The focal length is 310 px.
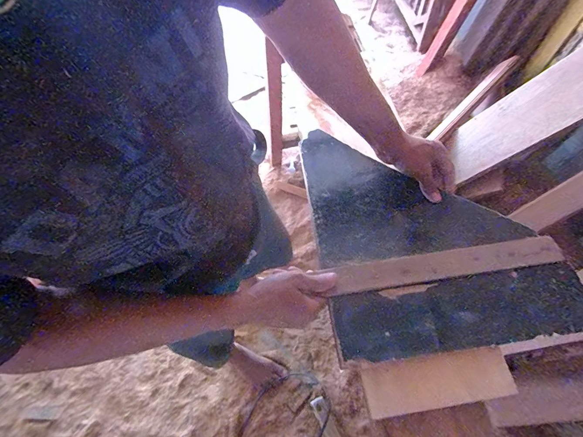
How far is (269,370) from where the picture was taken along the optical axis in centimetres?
109.4

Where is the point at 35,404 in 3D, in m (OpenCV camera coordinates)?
(-0.878, 0.639, 1.079)

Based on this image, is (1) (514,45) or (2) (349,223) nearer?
(2) (349,223)

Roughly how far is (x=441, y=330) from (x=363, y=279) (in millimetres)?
121

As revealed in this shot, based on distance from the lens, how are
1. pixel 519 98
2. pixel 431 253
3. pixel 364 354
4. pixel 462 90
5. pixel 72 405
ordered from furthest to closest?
pixel 462 90 → pixel 72 405 → pixel 519 98 → pixel 431 253 → pixel 364 354

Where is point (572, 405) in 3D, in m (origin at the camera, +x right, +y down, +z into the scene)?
(0.642, 0.428, 0.717)

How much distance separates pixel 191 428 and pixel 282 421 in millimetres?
299

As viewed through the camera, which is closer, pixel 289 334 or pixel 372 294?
pixel 372 294

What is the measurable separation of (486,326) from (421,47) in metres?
1.738

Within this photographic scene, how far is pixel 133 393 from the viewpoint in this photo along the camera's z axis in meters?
1.085

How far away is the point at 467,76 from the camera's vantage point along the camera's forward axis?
130.6 cm

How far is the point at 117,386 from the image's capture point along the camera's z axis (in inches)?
43.24

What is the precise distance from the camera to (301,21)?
14.56 inches

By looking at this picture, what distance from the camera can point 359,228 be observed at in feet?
1.666

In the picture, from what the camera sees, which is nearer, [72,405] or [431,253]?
[431,253]

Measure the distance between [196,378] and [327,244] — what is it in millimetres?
885

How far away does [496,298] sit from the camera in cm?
43.8

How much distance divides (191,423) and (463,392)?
948mm

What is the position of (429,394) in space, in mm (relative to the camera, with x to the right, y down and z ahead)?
(175, 223, 397)

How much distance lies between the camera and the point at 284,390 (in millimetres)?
1061

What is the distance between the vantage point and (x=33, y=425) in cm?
105.4

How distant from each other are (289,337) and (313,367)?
131mm

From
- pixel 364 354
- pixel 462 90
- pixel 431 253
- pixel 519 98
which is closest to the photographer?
pixel 364 354
